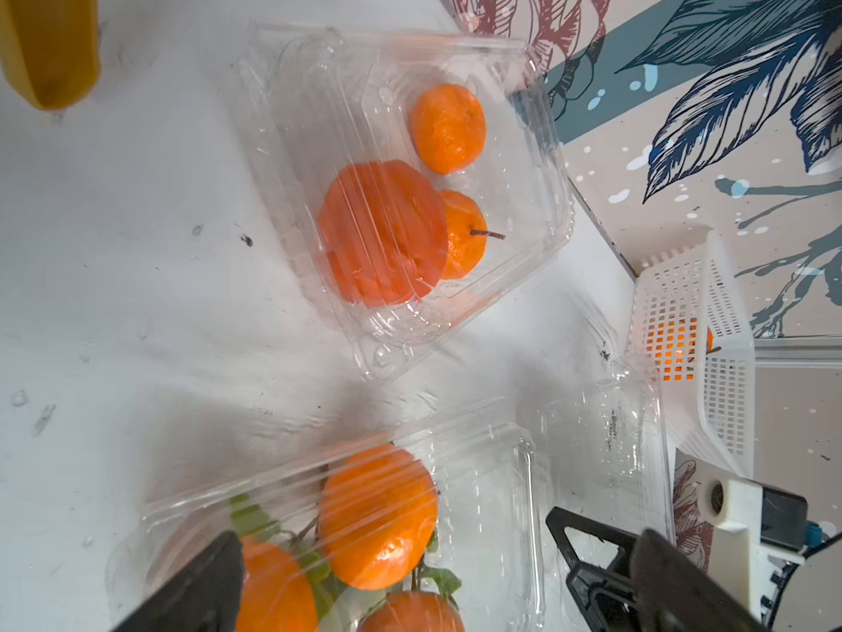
Distance of the large orange at (381, 221) from the gripper fingertips? Answer in a sentence.
It measures 144 mm.
